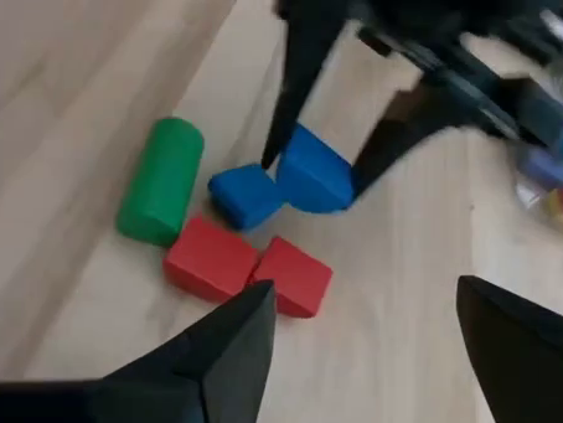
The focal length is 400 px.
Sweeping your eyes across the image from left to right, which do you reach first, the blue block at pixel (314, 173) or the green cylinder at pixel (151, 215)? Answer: The green cylinder.
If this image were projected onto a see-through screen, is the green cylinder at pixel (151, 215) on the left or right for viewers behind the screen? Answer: Right.
